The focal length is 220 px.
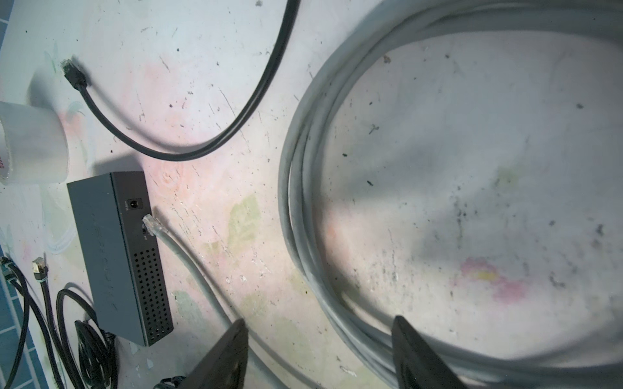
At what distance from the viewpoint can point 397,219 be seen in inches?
4.67

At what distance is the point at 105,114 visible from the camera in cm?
23.3

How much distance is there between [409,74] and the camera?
0.353ft

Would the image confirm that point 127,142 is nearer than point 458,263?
No

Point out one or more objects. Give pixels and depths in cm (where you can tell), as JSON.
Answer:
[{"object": "small round socket", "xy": [134, 203], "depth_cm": 20.9}, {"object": "grey cable coil", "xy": [303, 169]}]

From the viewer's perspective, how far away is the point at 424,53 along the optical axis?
0.10 m

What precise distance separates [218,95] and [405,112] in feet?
0.43

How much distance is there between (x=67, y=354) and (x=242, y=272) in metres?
0.49

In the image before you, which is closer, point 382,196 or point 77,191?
point 382,196

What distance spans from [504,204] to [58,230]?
53.9 cm

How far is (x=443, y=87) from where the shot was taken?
4.06 inches

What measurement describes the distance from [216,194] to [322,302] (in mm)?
115

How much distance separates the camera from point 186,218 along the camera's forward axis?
19.9 centimetres

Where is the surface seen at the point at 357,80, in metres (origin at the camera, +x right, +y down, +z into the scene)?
(0.021, -0.061, 0.117)

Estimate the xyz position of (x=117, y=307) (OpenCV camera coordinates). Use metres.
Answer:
(-0.209, 0.101, 0.228)

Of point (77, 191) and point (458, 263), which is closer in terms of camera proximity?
point (458, 263)

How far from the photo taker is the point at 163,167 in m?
0.20

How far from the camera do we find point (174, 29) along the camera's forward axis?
173mm
